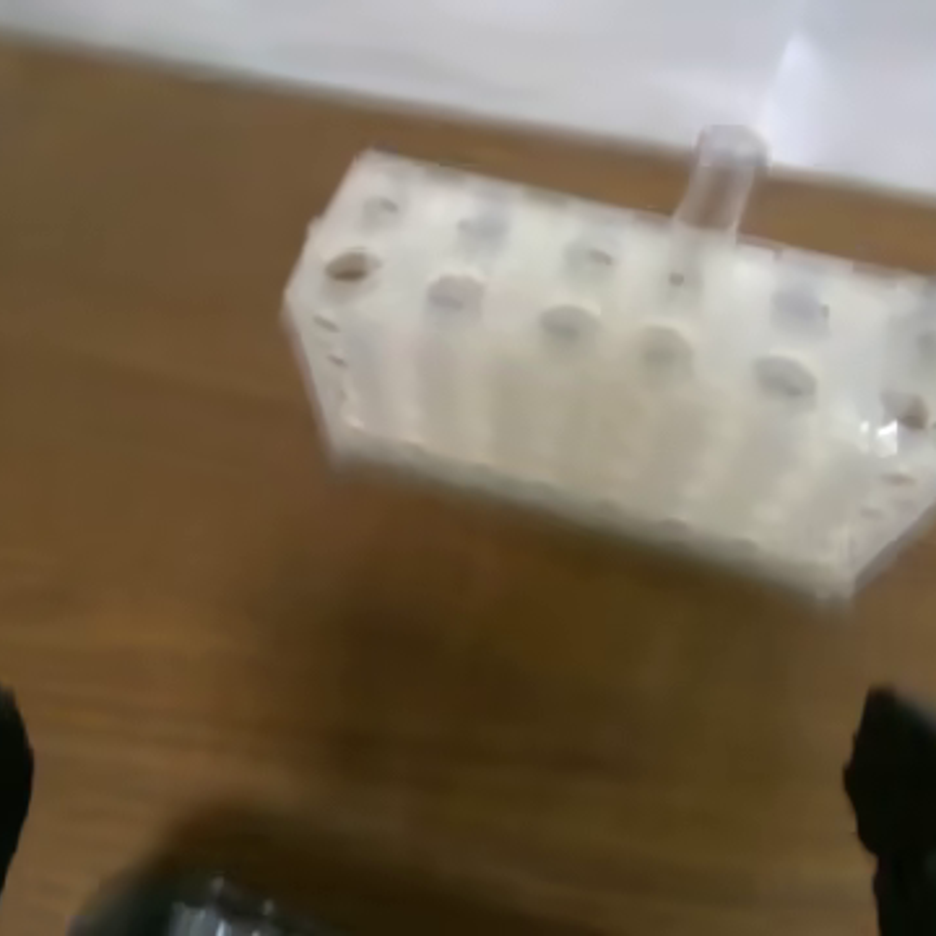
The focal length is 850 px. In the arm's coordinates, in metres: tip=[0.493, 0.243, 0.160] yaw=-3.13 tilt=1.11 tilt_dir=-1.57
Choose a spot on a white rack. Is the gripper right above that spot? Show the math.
White rack: pixel (620, 391)
Spot straight below the gripper: (472, 864)
Error right in the image ≈ 0.038 m
Error up in the image ≈ 0.108 m
Image right, in the arm's axes = (cos(yaw), sin(yaw)) = (cos(-3.13), sin(-3.13)) = (-1.000, -0.012)
Image up, in the arm's axes = (-sin(yaw), cos(yaw)) = (0.012, -1.000)
Move = error right · image right + error up · image up = 0.038 · (-1.000, -0.012) + 0.108 · (0.012, -1.000) = (-0.037, -0.108) m
Target = tip + move = (0.493, 0.243) + (-0.037, -0.108) = (0.456, 0.135) m
Distance to move = √((-0.037)² + (-0.108)²) = 0.114 m
Lined up (within 0.02 m)? 0.114 ≥ 0.02, so no
